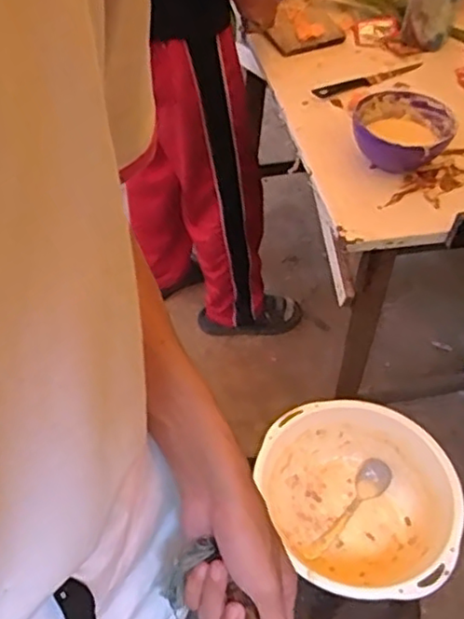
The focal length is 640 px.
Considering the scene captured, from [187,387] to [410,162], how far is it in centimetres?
70.4

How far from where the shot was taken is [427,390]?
1.683 metres

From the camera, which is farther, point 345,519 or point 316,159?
point 316,159

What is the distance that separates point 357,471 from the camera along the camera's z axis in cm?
92.5

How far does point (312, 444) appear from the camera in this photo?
914 mm

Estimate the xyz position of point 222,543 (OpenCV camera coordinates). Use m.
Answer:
(-0.008, 0.162, 0.439)

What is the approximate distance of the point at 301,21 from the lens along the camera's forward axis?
1.301 metres

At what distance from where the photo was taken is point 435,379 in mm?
1724

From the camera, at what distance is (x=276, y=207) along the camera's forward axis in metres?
2.082

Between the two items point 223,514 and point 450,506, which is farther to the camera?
point 450,506

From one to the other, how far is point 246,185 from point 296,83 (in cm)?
27.9

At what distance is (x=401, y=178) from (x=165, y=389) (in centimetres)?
70.3

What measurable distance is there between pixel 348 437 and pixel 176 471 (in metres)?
0.502

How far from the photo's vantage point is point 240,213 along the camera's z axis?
4.735ft

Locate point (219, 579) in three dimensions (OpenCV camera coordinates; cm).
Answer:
(-1.0, 18.7, 44.0)

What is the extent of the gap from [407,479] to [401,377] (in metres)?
0.826

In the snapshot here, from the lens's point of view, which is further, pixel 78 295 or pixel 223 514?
pixel 223 514

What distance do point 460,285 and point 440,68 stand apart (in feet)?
2.694

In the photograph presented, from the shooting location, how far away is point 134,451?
14.48 inches

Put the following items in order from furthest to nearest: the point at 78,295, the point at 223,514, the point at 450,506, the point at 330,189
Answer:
1. the point at 330,189
2. the point at 450,506
3. the point at 223,514
4. the point at 78,295

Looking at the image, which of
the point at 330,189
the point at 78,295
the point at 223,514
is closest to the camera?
the point at 78,295

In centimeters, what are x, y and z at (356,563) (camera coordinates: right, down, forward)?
(15.7, 32.9, 84.5)

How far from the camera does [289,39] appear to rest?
1.286m
